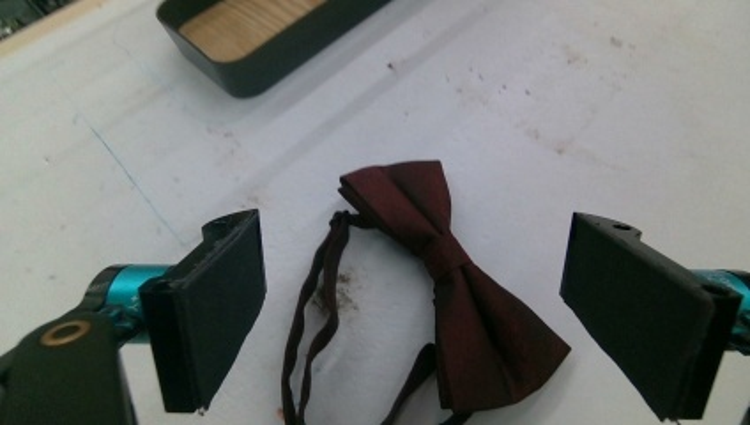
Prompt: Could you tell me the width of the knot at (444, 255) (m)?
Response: 0.017 m

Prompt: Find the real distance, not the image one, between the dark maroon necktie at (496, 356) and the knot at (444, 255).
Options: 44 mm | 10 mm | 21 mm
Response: 44 mm

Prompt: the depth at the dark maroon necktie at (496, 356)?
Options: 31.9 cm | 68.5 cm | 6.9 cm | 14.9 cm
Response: 14.9 cm

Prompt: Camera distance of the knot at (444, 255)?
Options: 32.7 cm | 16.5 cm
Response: 16.5 cm

